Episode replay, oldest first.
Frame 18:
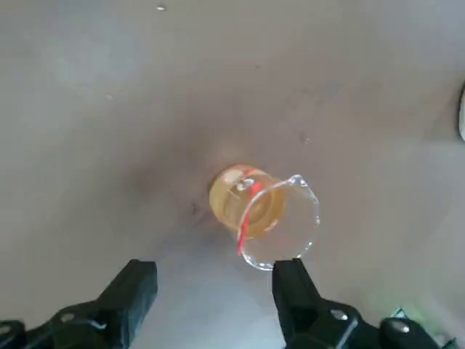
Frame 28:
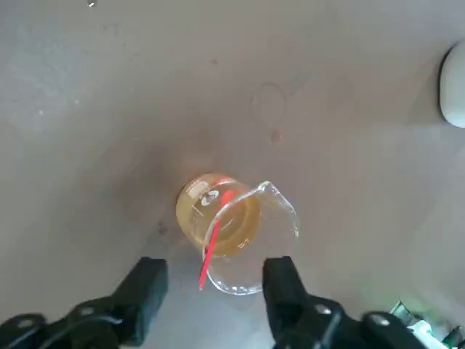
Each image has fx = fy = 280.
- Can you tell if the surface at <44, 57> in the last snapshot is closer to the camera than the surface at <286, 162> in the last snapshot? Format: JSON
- {"estimate": true}
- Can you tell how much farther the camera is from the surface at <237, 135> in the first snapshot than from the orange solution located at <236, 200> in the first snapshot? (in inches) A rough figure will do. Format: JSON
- {"estimate_in": 2}
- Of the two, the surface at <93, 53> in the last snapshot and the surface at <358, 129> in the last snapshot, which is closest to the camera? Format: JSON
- {"estimate": "surface at <93, 53> in the last snapshot"}
